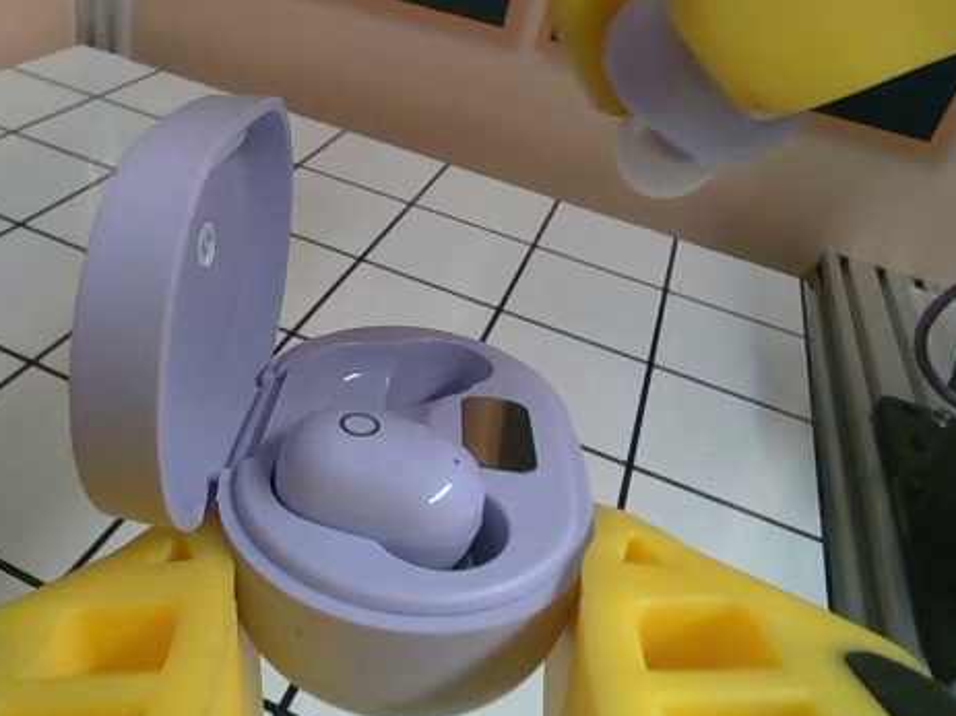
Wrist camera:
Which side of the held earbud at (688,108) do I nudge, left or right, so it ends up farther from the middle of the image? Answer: Left
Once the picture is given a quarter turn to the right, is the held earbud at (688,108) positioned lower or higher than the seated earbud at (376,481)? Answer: Lower
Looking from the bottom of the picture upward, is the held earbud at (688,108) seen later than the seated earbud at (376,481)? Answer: Yes
